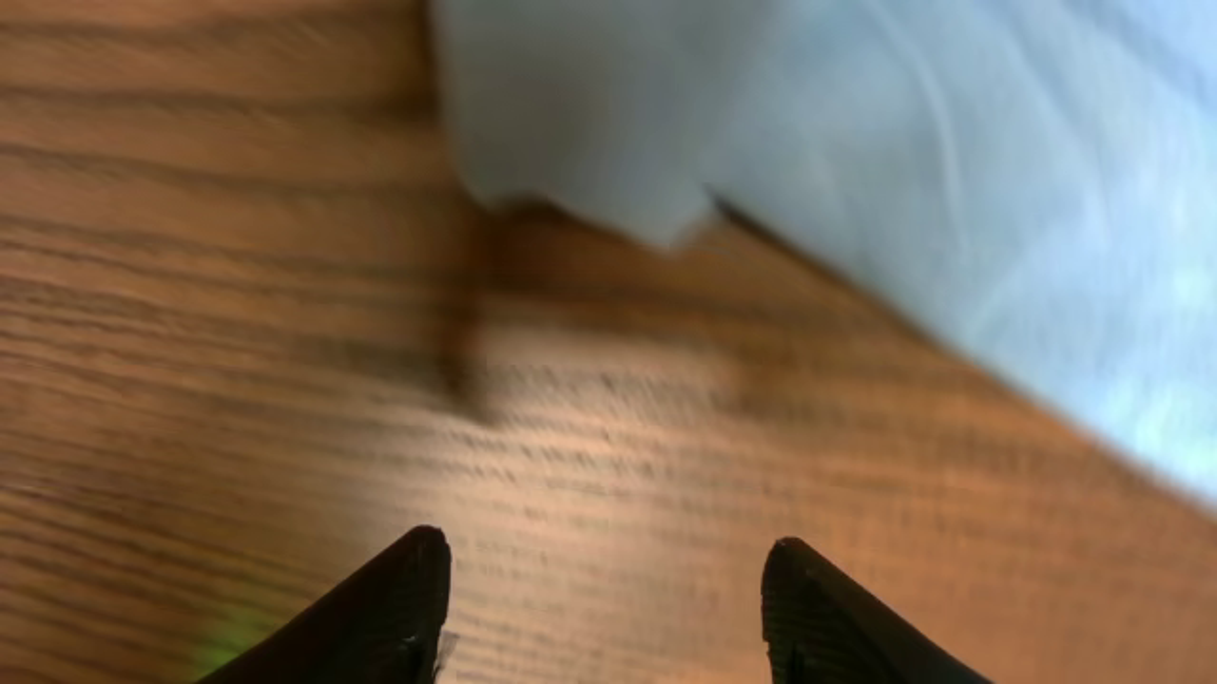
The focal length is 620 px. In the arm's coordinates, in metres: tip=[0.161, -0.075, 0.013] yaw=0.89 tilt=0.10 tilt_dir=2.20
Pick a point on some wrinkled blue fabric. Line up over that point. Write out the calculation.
Wrinkled blue fabric: at (965, 143)
Going straight down, the gripper lands at: (602, 476)
Gap right in the picture ≈ 0.056 m
Gap up in the picture ≈ 0.062 m
Picture right, in the arm's axes = (cos(yaw), sin(yaw)) = (cos(0.89), sin(0.89)) = (0.629, 0.777)
Picture up, in the arm's axes = (-sin(yaw), cos(yaw)) = (-0.777, 0.629)
Move = gap right * picture right + gap up * picture up = 0.056 * (0.629, 0.777) + 0.062 * (-0.777, 0.629) = (-0.013, 0.083) m
Target = tip + move = (0.161, -0.075) + (-0.013, 0.083) = (0.148, 0.008) m
Length of the move = sqrt((-0.013)^2 + 0.083^2) = 0.084 m
Lined up to begin with (within 0.02 m)? 0.084 >= 0.02, so no
